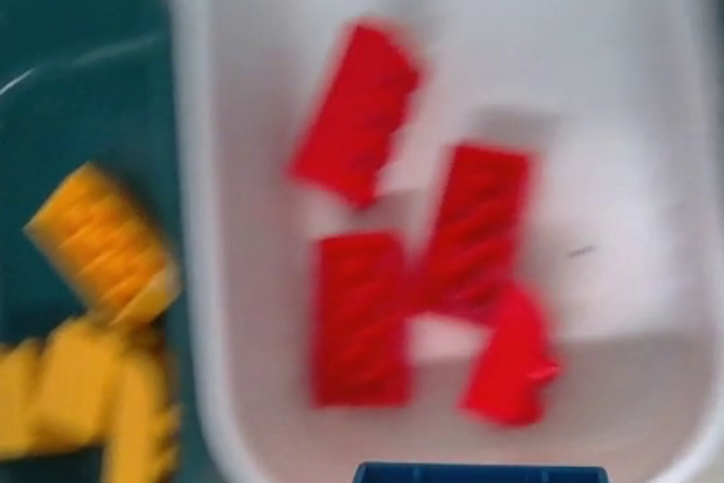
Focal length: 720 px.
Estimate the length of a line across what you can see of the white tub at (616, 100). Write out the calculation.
Physical size ≈ 16.6 cm
Opposite edges: (186, 223), (721, 185)
Size in the image = √((721 - 186)² + (223 - 185)²) = 536 px
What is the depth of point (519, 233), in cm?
25.2
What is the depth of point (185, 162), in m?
0.24
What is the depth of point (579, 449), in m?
0.26
